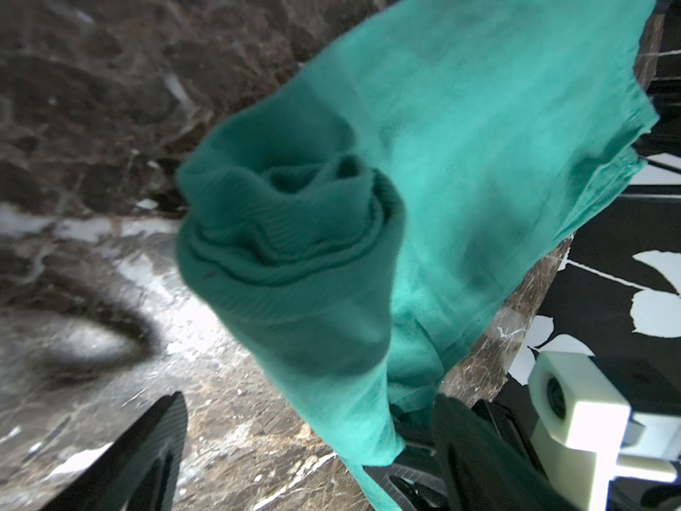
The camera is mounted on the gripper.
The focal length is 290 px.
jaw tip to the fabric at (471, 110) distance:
132 mm.
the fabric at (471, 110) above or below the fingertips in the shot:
Above.
